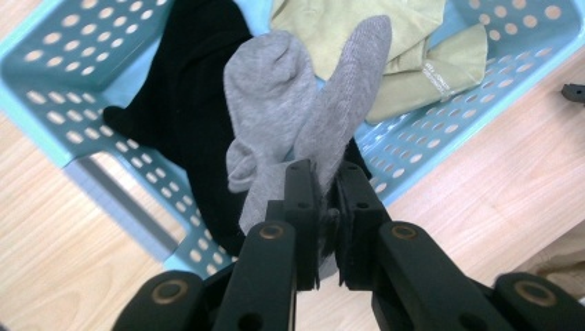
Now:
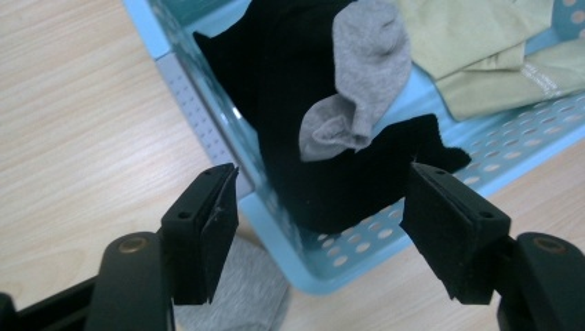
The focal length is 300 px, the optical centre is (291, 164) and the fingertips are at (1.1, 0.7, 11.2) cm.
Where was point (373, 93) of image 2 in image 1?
[277, 127]
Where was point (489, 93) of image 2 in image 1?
[395, 96]
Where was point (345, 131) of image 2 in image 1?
[255, 170]
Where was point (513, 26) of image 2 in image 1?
[408, 29]
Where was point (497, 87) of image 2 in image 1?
[402, 89]
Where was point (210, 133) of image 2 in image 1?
[132, 225]
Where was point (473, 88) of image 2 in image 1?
[382, 93]
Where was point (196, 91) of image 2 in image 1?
[104, 186]
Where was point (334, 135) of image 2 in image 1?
[247, 175]
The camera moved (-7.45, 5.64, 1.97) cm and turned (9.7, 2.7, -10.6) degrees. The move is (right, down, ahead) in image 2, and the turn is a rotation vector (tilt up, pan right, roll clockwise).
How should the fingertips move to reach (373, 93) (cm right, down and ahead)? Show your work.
In image 1: (277, 127)
Lens distortion: small
Without the rotation = (277, 127) rotated by (-9.7, -2.7, 10.6) degrees = (265, 174)
Parallax in x = 265 - 373 = -108 px
Pixels from centre = 265 - 291 = -26 px
Depth = (focal length * move right - pixels from centre * move ahead) / parallax = (300 * (-7.45) - (-26) * 1.97) / (-108) = (-2235 - (-51.22)) / (-108) = -2183.78 / (-108) = 20.2 cm
Right of the camera = (x - centre x) * depth / focal length = (373 - 291) * 20.2 / 300 = 5.5 cm
Down from the camera = (y - centre y) * depth / focal length = (93 - 164) * 20.2 / 300 = -4.8 cm
From the fingertips = (right, down, depth) - fingertips = (5.5, -4.8, 20.2) - (1.1, 0.7, 11.2) = (4.4, -5.5, 9.0) cm
Between the fingers? no
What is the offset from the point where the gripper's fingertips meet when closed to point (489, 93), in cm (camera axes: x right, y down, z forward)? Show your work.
In image 1: (395, 96)
Lens distortion: small
Without the rotation = (395, 96) rotated by (-9.7, -2.7, 10.6) degrees = (383, 166)
Parallax in x = 383 - 489 = -106 px
Pixels from centre = 383 - 291 = 92 px
Depth = (focal length * move right - pixels from centre * move ahead) / parallax = (300 * (-7.45) - 92 * 1.97) / (-106) = (-2235 - 181.24) / (-106) = -2416.24 / (-106) = 22.8 cm
Right of the camera: about 15.2 cm
Down from the camera: about -5.5 cm
From the fingertips = (right, down, depth) - fingertips = (15.2, -5.5, 22.8) - (1.1, 0.7, 11.2) = (14.1, -6.2, 11.6) cm
Between the fingers? no
